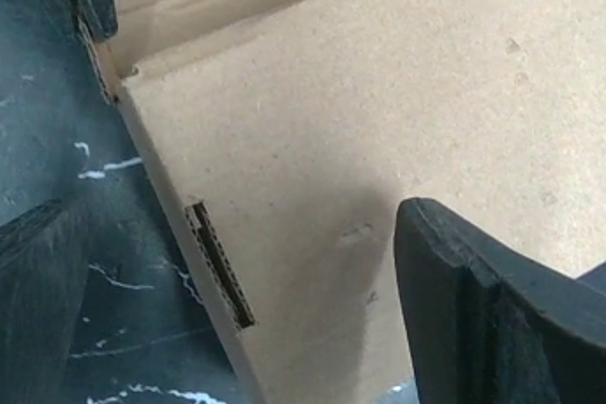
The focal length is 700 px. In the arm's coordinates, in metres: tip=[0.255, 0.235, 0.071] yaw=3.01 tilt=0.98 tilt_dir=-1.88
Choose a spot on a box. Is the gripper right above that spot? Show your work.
Box: at (224, 267)
Where the gripper would land: (235, 213)
Offset right in the picture ≈ -0.003 m
Offset up in the picture ≈ -0.011 m
Picture right, in the arm's axes = (cos(yaw), sin(yaw)) = (cos(3.01), sin(3.01)) = (-0.991, 0.131)
Picture up, in the arm's axes = (-sin(yaw), cos(yaw)) = (-0.131, -0.991)
Move = offset right × picture right + offset up × picture up = -0.003 × (-0.991, 0.131) + (-0.011) × (-0.131, -0.991) = (0.004, 0.011) m
Goal = tip + move = (0.255, 0.235) + (0.004, 0.011) = (0.259, 0.246) m
Distance to move = √(0.004² + 0.011²) = 0.012 m
Lined up (within 0.02 m)? 0.012 < 0.02, so yes
